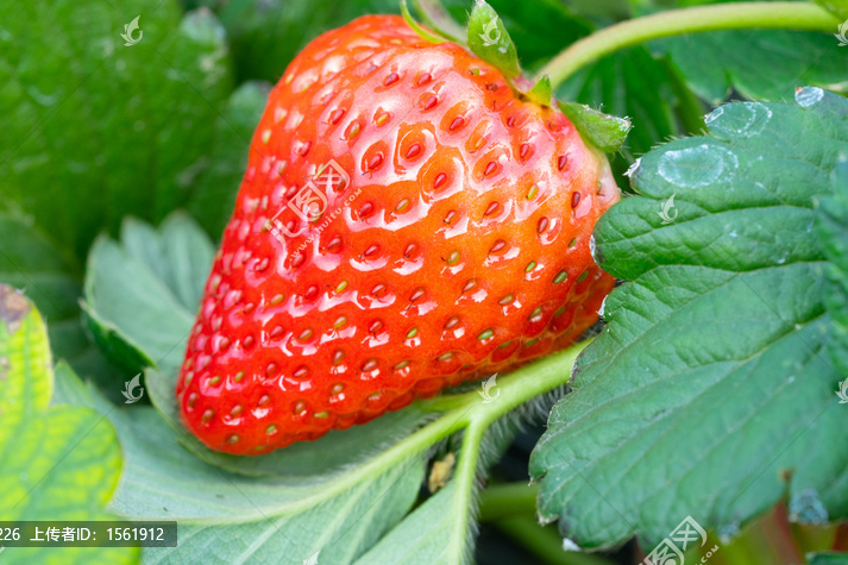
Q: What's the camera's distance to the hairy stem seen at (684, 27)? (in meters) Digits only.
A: 0.127
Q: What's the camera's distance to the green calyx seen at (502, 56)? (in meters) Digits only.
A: 0.119
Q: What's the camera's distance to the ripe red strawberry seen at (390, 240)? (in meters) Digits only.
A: 0.118
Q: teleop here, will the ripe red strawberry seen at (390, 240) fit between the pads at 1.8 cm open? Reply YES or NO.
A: NO
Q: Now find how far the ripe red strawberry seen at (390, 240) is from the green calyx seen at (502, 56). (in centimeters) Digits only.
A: 1.9
